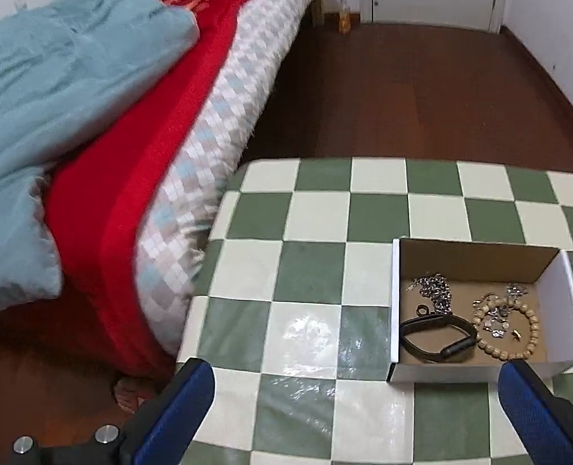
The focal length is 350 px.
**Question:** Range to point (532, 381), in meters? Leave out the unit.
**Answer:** 0.076

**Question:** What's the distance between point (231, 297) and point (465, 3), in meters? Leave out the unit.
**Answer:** 2.224

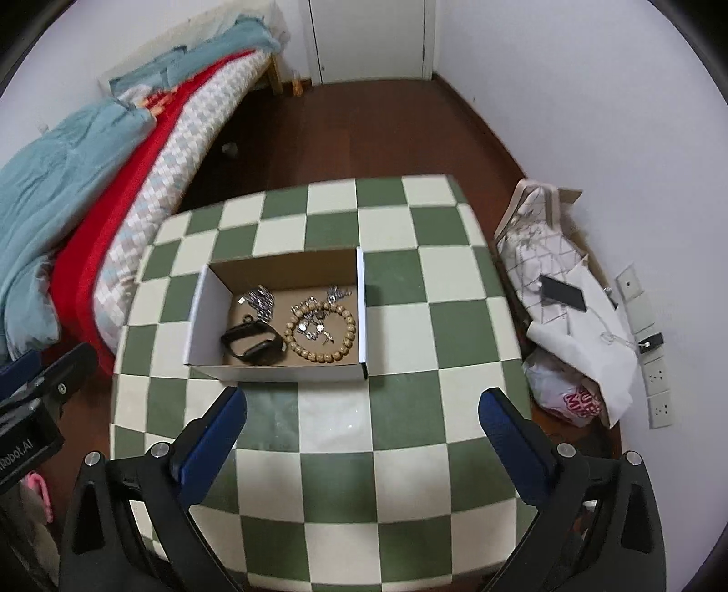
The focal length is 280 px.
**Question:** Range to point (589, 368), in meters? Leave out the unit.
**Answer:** 0.427

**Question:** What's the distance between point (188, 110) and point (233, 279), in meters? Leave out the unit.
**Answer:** 0.822

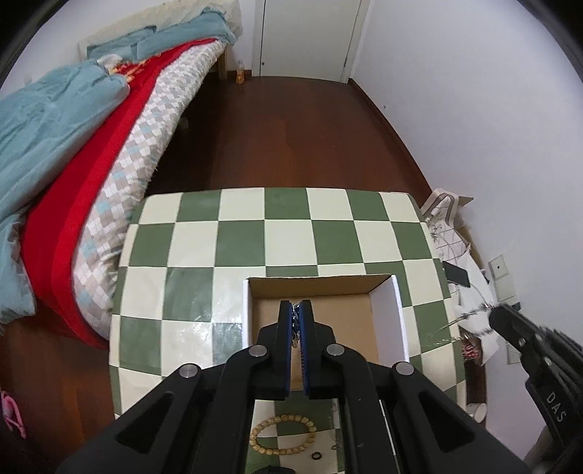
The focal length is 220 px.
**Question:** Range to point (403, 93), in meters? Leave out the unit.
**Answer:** 1.021

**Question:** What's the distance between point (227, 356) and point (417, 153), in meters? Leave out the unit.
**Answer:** 1.296

